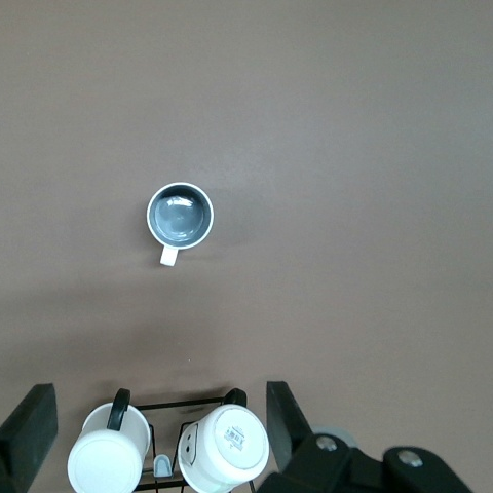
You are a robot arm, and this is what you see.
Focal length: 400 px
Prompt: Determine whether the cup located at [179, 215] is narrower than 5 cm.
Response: no

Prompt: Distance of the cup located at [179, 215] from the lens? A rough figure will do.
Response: ~53 cm

